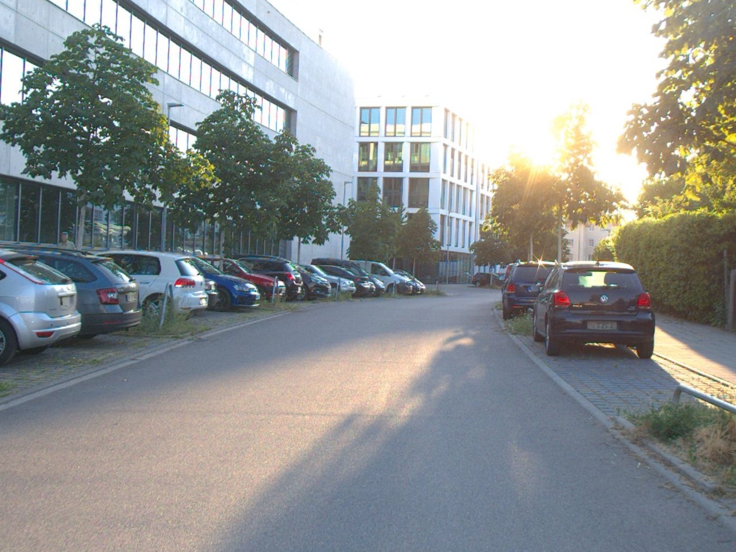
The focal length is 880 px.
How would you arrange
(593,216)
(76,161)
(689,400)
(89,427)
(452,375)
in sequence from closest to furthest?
(89,427) < (689,400) < (452,375) < (76,161) < (593,216)

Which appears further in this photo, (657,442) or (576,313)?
(576,313)

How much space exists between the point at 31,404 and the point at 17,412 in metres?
0.36

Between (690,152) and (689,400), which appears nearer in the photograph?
(690,152)

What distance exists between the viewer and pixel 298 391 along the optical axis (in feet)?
32.7

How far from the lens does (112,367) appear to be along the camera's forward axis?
39.2ft

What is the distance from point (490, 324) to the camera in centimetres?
2067

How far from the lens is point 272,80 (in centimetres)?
4926

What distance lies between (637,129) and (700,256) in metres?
14.7

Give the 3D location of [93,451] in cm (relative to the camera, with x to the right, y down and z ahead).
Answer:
(-208, 127, 674)

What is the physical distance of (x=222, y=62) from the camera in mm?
41840

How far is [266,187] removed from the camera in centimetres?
2782

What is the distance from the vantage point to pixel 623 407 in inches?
343

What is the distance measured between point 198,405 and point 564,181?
37.0ft

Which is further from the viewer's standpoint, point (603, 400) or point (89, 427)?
point (603, 400)

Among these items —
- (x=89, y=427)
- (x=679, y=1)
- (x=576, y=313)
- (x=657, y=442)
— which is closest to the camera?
(x=679, y=1)

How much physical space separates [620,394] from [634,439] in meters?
2.32

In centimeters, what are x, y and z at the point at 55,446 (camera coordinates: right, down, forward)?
(-241, 125, 684)

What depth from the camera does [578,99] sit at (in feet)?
64.7

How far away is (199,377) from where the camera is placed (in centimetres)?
1093

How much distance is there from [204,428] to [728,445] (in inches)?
168

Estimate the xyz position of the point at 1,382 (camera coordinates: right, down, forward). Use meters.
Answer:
(-4.14, 1.15, 10.02)

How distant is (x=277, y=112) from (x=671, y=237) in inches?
1291
